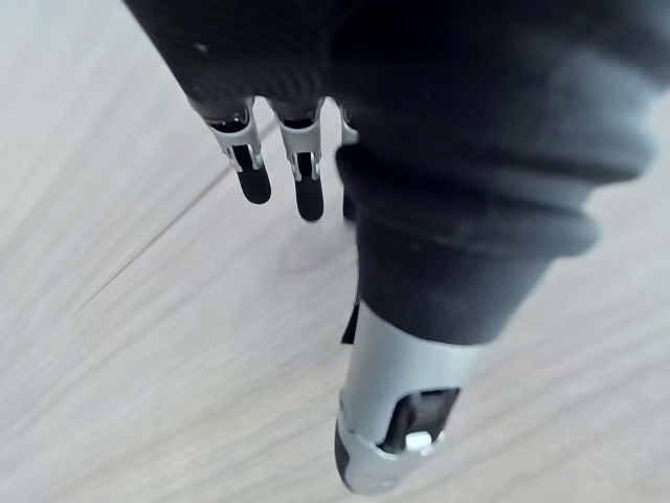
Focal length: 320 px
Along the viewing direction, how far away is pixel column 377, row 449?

Around 7.5 centimetres

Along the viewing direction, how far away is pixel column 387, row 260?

Around 6.2 centimetres

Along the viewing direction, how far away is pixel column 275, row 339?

Around 25.8 centimetres

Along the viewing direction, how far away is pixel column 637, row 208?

Around 15.8 centimetres

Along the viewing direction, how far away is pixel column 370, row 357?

Around 7.2 centimetres

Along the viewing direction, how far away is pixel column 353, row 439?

Around 7.6 centimetres

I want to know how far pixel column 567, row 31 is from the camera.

Around 3.8 centimetres

